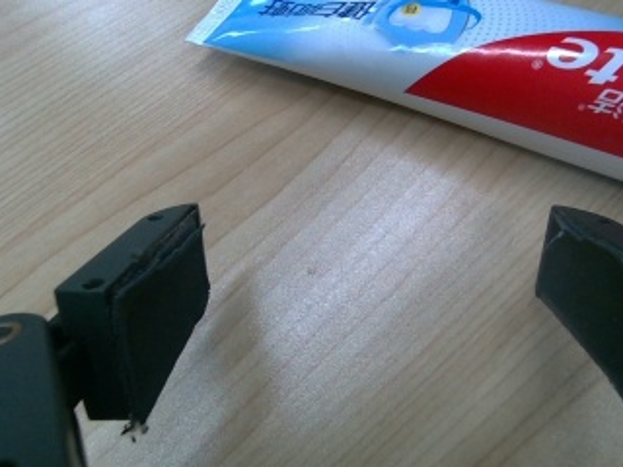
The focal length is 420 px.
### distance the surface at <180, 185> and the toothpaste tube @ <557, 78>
109 millimetres

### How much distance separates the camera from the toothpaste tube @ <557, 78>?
99 millimetres

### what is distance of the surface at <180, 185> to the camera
134 millimetres

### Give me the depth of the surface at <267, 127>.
139 millimetres

